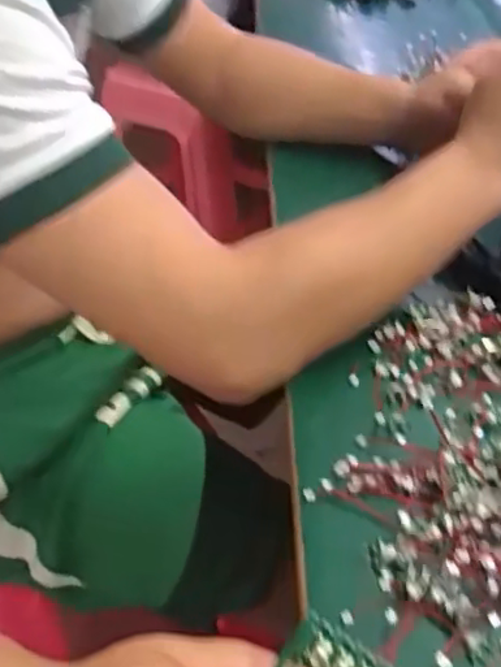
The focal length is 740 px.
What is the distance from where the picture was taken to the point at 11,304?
652 millimetres

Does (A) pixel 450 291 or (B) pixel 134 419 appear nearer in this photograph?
(A) pixel 450 291

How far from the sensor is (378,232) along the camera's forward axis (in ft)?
1.549

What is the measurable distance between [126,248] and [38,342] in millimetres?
276

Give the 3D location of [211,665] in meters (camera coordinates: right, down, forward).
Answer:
(-0.013, 0.106, 0.224)

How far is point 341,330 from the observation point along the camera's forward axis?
470 mm

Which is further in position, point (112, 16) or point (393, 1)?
point (393, 1)

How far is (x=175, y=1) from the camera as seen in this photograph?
29.04 inches

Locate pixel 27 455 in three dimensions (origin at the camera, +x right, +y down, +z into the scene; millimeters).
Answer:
(-184, 104, 625)

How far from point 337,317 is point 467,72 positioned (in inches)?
11.13

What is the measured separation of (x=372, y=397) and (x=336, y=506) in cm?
9.5

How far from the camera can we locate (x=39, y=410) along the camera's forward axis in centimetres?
62.6

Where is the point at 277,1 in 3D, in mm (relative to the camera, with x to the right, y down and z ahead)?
(49, -507, 1253)

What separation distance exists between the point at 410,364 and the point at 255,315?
0.354 ft

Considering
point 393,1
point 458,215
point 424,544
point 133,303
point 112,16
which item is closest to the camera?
point 424,544

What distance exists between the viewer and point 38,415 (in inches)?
24.62

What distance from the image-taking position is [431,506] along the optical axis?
1.237 ft

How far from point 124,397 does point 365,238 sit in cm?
29.1

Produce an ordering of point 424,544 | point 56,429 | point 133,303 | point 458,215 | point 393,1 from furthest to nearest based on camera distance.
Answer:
point 393,1, point 56,429, point 458,215, point 133,303, point 424,544

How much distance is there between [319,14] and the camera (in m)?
1.177

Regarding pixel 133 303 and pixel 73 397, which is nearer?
pixel 133 303

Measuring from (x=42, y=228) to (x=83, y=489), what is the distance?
28.5 centimetres

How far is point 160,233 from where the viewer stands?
43.2 cm
